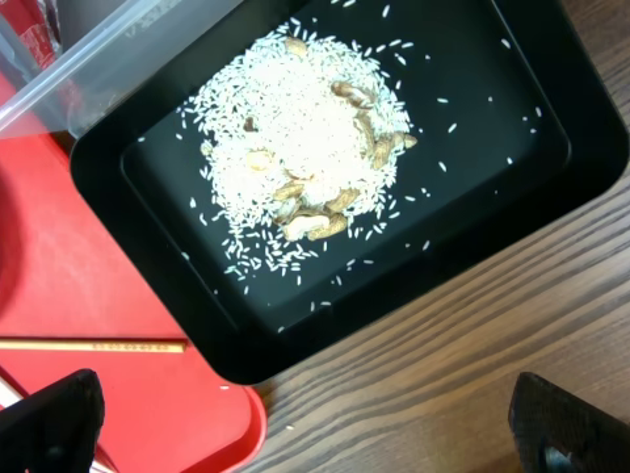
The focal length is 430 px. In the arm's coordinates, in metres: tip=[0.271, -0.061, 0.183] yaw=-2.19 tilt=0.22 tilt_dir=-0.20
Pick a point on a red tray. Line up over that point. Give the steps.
Red tray: at (185, 425)
Spot straight below the gripper: (333, 223)
Offset right in the image ≈ -0.113 m
Offset up in the image ≈ -0.167 m
Image right, in the arm's axes = (cos(yaw), sin(yaw)) = (cos(-2.19), sin(-2.19)) = (-0.580, -0.814)
Image up, in the arm's axes = (-sin(yaw), cos(yaw)) = (0.814, -0.580)
Move = offset right · image right + offset up · image up = -0.113 · (-0.580, -0.814) + (-0.167) · (0.814, -0.580) = (-0.070, 0.189) m
Target = tip + move = (0.271, -0.061) + (-0.070, 0.189) = (0.201, 0.128) m
Length of the move = √((-0.070)² + 0.189²) = 0.202 m
Lined up before moving (within 0.02 m)? 0.202 ≥ 0.02, so no
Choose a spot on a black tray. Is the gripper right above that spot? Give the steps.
Black tray: at (255, 333)
Spot straight below the gripper: (333, 223)
Offset right in the image ≈ -0.055 m
Offset up in the image ≈ -0.083 m
Image right, in the arm's axes = (cos(yaw), sin(yaw)) = (cos(-2.19), sin(-2.19)) = (-0.580, -0.814)
Image up, in the arm's axes = (-sin(yaw), cos(yaw)) = (0.814, -0.580)
Move = offset right · image right + offset up · image up = -0.055 · (-0.580, -0.814) + (-0.083) · (0.814, -0.580) = (-0.036, 0.093) m
Target = tip + move = (0.271, -0.061) + (-0.036, 0.093) = (0.235, 0.032) m
Length of the move = √((-0.036)² + 0.093²) = 0.100 m
Lined up (within 0.02 m)? 0.100 ≥ 0.02, so no
